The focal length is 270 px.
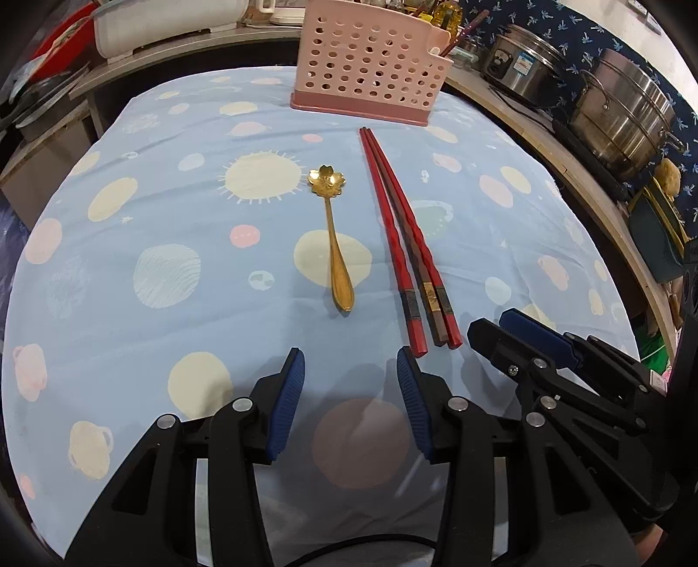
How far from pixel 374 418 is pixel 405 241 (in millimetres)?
118

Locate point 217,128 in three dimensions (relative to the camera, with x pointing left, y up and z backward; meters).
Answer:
(0.137, 0.161, -0.220)

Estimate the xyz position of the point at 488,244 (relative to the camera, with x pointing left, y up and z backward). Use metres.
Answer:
(-0.119, 0.034, -0.206)

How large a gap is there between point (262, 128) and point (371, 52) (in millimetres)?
149

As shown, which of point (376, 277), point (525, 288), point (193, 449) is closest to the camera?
point (193, 449)

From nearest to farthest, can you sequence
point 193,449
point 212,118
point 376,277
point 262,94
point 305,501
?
point 193,449 < point 305,501 < point 376,277 < point 212,118 < point 262,94

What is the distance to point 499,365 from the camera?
4.47 inches

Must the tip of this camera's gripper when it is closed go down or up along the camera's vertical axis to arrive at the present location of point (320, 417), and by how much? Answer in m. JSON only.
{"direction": "down", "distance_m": 0.029}

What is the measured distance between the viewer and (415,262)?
17.4 cm

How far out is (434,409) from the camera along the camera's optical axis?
7.7cm

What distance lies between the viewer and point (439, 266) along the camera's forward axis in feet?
0.59

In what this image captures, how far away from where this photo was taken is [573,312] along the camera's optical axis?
19.2 centimetres

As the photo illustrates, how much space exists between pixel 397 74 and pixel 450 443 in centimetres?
34.2

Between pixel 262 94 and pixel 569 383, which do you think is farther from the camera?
pixel 262 94

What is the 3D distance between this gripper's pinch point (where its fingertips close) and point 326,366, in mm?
13

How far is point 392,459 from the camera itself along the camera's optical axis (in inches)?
4.37

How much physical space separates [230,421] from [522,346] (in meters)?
0.13

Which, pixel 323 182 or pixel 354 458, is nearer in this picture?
pixel 354 458

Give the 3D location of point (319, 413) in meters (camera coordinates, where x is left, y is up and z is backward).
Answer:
(0.015, -0.062, -0.117)

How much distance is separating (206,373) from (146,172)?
18.8 cm

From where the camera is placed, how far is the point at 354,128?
0.26m

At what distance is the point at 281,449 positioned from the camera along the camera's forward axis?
73 mm

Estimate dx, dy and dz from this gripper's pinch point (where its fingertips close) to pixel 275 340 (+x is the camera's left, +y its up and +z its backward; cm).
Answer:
(3.7, 0.5, -0.1)

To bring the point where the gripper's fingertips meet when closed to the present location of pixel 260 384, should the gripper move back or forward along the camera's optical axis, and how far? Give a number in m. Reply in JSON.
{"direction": "back", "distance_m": 0.039}

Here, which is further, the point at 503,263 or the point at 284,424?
the point at 503,263

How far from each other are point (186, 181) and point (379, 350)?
190 millimetres

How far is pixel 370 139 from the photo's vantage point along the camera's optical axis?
9.71 inches
